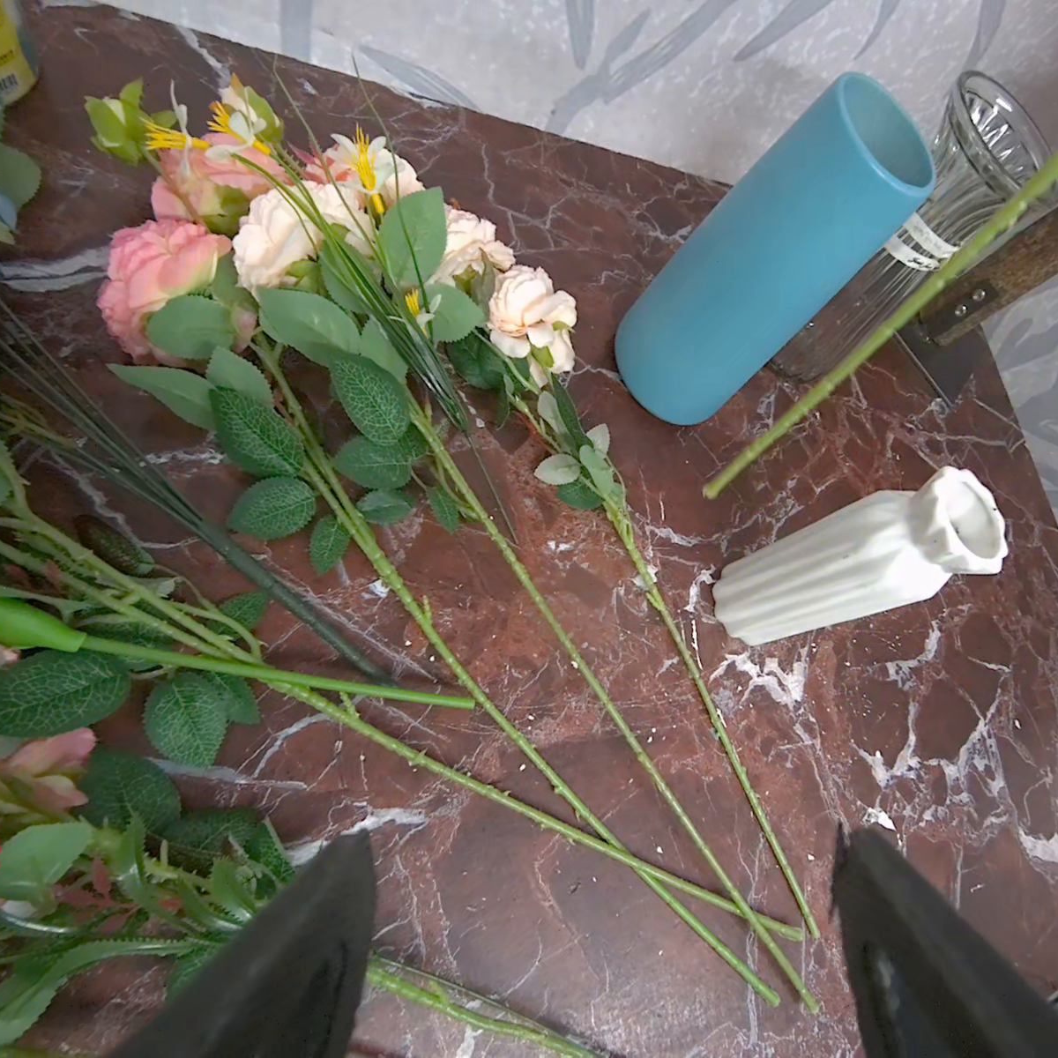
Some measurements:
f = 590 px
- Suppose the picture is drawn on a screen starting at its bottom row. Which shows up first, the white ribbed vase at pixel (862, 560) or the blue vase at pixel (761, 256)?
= the white ribbed vase
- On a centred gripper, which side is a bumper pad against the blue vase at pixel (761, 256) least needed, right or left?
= left
